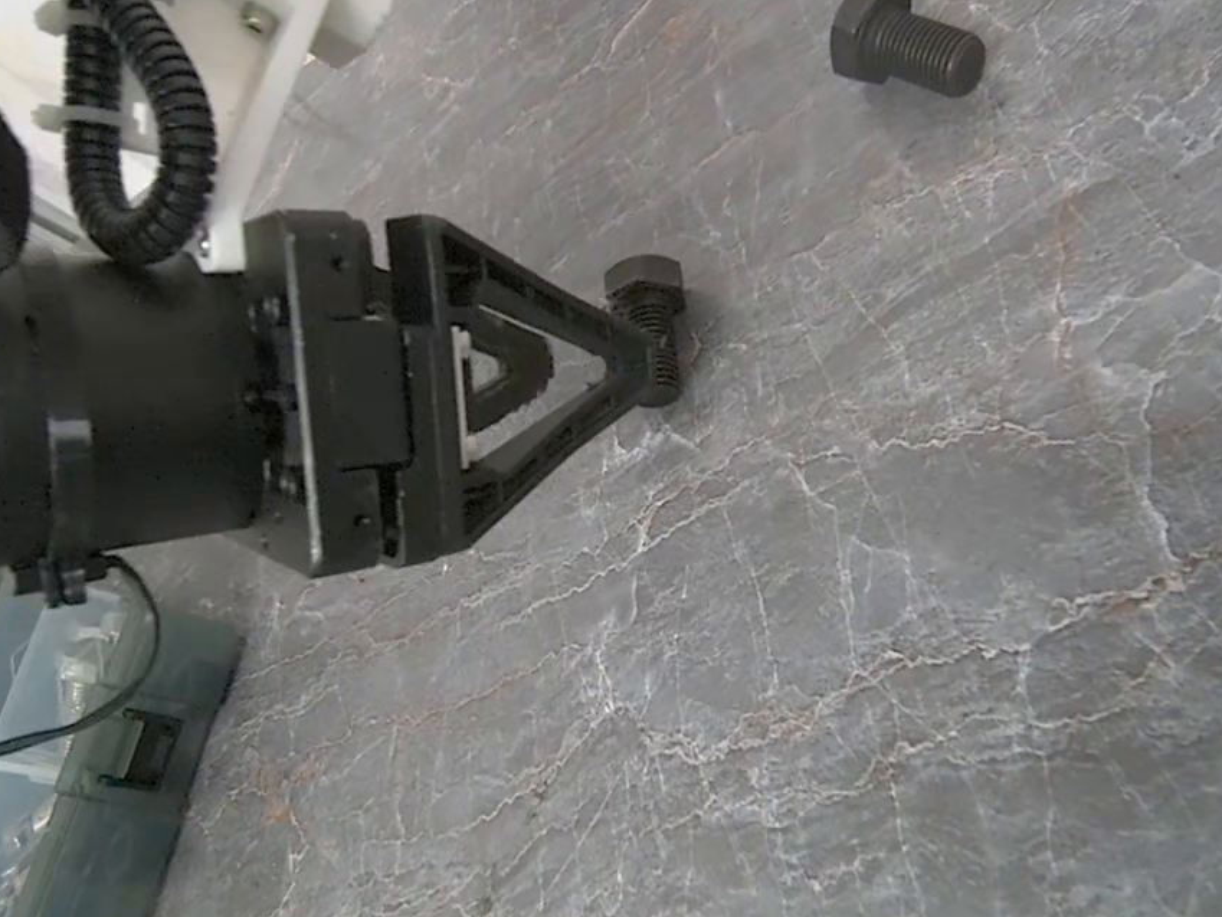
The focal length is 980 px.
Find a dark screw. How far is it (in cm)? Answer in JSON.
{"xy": [880, 41], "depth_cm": 27.0}
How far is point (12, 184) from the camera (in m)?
0.15
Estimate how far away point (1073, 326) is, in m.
0.22
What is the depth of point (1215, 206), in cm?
21.3
